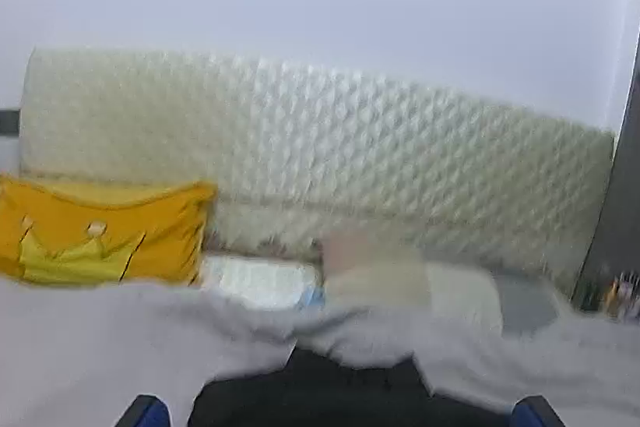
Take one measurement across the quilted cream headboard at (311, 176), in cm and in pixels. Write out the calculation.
Real size ≈ 50.0 cm
Edges: (302, 258), (324, 68)
Size in the image = sqrt((324 - 302)^2 + (258 - 68)^2) = 191 px
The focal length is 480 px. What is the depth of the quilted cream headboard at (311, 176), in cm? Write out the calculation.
Depth = focal length * real size / size in the image = 480 * 50.0 / 191 = 125.7 cm
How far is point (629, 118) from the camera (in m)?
1.22
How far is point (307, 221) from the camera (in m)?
1.24
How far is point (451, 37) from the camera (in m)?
1.17
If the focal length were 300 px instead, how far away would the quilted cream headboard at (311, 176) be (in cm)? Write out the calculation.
Depth = focal length * real size / size in the image = 300 * 50.0 / 191 = 78.5 cm
